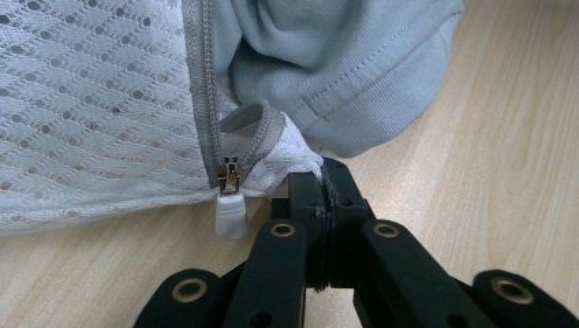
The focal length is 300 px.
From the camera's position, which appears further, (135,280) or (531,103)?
(531,103)

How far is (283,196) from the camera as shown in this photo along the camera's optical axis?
9.2cm

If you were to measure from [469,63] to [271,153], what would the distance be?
14.6 centimetres

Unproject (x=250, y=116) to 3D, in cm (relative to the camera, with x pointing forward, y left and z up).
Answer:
(8.4, 1.1, 1.3)

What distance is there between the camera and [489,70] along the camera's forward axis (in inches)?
6.59

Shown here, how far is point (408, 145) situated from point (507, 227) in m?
0.059

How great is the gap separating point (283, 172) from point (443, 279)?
0.048m

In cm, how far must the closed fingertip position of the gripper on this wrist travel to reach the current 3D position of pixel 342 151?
1.8

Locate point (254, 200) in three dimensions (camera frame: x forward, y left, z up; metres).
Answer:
(0.103, 0.012, -0.012)

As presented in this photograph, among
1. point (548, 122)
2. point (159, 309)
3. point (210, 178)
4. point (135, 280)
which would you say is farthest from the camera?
point (548, 122)

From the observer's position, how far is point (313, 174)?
0.088 m

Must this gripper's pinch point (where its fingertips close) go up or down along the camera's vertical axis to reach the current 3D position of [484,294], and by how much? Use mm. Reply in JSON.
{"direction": "down", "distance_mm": 17}

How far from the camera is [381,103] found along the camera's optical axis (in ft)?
0.344

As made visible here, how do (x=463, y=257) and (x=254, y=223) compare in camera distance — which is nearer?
(x=254, y=223)

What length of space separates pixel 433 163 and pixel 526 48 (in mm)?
111

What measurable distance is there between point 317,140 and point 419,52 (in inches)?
1.88

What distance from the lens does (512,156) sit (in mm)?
150

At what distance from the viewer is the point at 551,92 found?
0.171m

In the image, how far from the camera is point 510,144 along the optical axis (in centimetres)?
15.2

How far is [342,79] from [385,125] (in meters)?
0.023

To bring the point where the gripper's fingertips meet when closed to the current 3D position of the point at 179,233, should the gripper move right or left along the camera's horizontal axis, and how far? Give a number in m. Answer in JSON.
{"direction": "left", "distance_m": 0.050}

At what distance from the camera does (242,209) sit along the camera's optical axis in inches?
3.14

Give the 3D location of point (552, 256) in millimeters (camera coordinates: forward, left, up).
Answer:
(136, -121, -42)

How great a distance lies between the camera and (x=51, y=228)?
95mm

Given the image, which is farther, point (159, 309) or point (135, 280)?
point (135, 280)

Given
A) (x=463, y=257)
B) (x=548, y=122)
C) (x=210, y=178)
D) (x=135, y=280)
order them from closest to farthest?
(x=210, y=178), (x=135, y=280), (x=463, y=257), (x=548, y=122)

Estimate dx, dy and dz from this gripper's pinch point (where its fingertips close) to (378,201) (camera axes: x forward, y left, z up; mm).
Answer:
(14, -29, -9)
